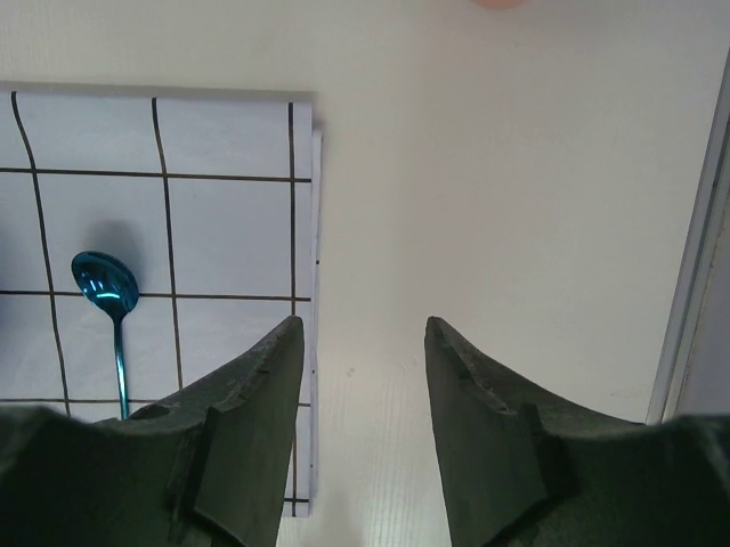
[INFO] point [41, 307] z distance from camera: 30 cm
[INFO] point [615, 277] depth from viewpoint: 32 cm
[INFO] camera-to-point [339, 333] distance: 32 cm
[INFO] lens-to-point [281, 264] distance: 31 cm
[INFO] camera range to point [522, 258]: 32 cm
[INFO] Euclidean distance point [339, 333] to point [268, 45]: 20 cm
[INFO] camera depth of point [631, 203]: 31 cm
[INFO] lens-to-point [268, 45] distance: 27 cm
